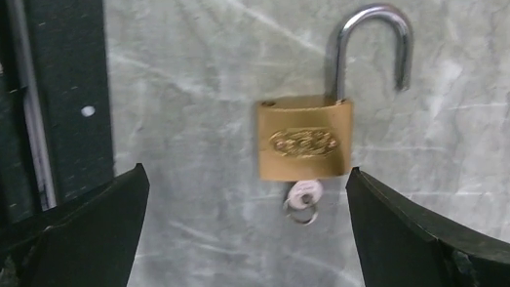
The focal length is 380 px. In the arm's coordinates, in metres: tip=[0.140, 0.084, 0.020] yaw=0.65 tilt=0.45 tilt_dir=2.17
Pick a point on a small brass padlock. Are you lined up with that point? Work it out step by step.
Small brass padlock: at (303, 141)
Spot straight below the gripper: (245, 163)
Gap right in the picture ≈ 0.023 m
Gap up in the picture ≈ 0.015 m
Picture right, in the arm's axes = (cos(yaw), sin(yaw)) = (cos(0.65), sin(0.65)) = (0.796, 0.605)
Picture up, in the arm's axes = (-sin(yaw), cos(yaw)) = (-0.605, 0.796)
Move = gap right × picture right + gap up × picture up = 0.023 × (0.796, 0.605) + 0.015 × (-0.605, 0.796) = (0.009, 0.026) m
Goal = tip + move = (0.140, 0.084) + (0.009, 0.026) = (0.149, 0.110) m
Distance to move = √(0.009² + 0.026²) = 0.028 m
Lined up (within 0.02 m)? 0.028 ≥ 0.02, so no
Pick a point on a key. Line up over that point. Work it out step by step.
Key: at (302, 197)
Spot straight below the gripper: (245, 163)
Gap right in the picture ≈ 0.025 m
Gap up in the picture ≈ -0.018 m
Picture right, in the arm's axes = (cos(yaw), sin(yaw)) = (cos(0.65), sin(0.65)) = (0.796, 0.605)
Picture up, in the arm's axes = (-sin(yaw), cos(yaw)) = (-0.605, 0.796)
Move = gap right × picture right + gap up × picture up = 0.025 × (0.796, 0.605) + (-0.018) × (-0.605, 0.796) = (0.031, 0.001) m
Goal = tip + move = (0.140, 0.084) + (0.031, 0.001) = (0.171, 0.085) m
Distance to move = √(0.031² + 0.001²) = 0.031 m
Lined up already (within 0.02 m)? 0.031 ≥ 0.02, so no
